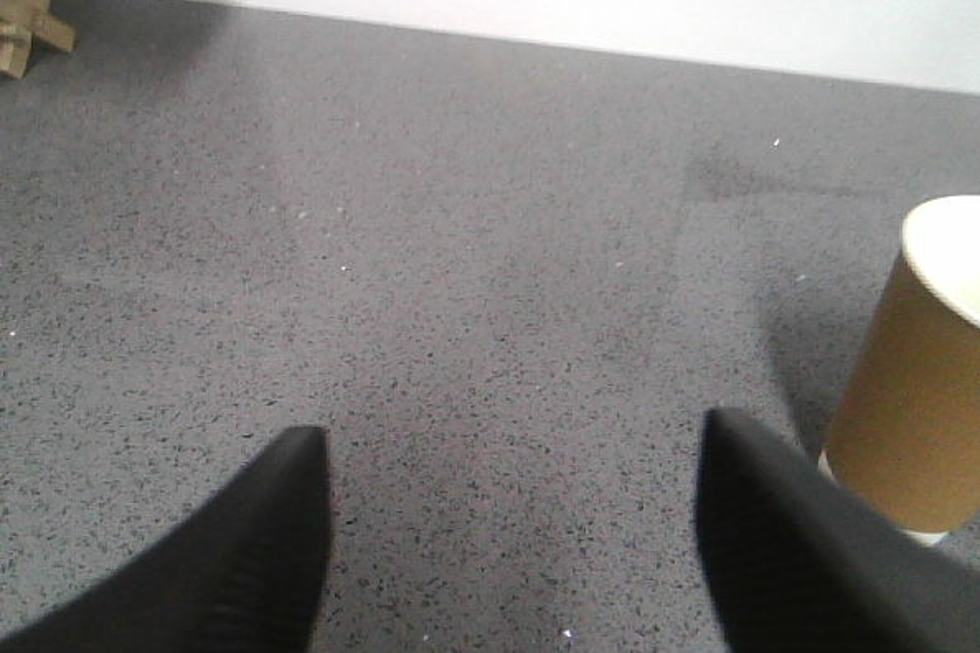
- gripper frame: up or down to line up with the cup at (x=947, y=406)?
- Down.
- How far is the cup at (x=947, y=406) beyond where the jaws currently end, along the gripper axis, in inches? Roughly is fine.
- 6 inches.
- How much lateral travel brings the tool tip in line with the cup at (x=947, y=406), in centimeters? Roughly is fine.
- Right by 15 centimeters.
